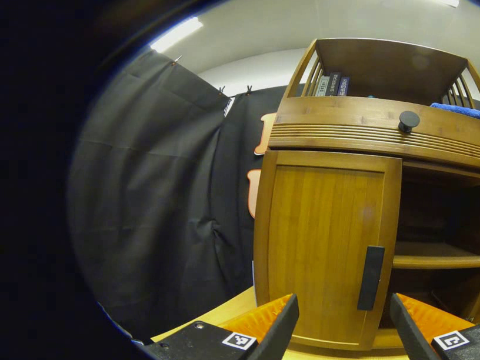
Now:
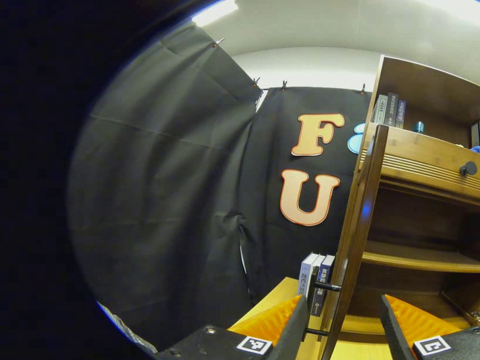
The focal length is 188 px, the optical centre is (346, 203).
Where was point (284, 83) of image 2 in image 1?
[249, 88]
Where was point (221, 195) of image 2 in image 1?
[193, 201]
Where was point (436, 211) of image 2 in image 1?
[407, 196]
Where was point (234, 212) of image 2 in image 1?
[207, 217]
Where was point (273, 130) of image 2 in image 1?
[240, 134]
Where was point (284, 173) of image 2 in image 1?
[249, 174]
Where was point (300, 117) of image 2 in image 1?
[263, 117]
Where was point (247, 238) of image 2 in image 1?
[224, 243]
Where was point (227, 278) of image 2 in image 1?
[207, 283]
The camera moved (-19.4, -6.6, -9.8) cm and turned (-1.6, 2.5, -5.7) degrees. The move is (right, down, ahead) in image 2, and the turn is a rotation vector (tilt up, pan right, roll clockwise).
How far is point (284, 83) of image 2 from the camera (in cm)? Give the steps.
Match in image 1: (249, 88)
Lens distortion: too large to triangulate
Depth ≈ 94.6 cm
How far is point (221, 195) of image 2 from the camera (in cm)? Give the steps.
Match in image 1: (193, 201)
Lens distortion: too large to triangulate
Depth ≈ 82.5 cm
